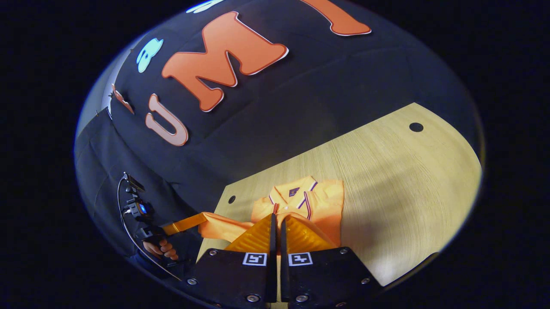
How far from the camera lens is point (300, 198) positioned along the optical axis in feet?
1.242

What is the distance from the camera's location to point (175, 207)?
26.90 inches

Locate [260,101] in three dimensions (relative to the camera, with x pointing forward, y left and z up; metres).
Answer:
(0.387, 0.048, 0.197)

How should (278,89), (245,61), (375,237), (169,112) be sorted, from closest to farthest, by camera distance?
(375,237)
(245,61)
(278,89)
(169,112)

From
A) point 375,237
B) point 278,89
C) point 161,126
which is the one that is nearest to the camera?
point 375,237

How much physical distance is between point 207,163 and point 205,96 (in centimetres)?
40.6

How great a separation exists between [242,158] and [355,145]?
46.7 cm

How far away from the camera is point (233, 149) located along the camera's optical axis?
56.5cm

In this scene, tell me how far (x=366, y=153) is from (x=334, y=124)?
0.534ft

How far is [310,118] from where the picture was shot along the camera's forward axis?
43.2 cm

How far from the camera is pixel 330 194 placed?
0.329 metres

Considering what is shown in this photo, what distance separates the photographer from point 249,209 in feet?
1.639

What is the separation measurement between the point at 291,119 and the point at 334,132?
0.563 feet

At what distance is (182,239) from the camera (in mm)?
717

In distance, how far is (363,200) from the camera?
0.267 m

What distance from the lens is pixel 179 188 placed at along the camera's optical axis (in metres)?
0.681

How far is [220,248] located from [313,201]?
42.3 cm

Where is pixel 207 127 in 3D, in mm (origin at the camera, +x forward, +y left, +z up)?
(476, 265, 133)

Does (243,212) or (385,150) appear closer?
(385,150)

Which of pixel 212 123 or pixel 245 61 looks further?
pixel 212 123

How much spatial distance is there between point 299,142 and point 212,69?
0.422 m

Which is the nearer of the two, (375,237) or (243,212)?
(375,237)

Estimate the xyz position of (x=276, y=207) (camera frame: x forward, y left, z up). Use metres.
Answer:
(0.407, -0.003, -0.177)
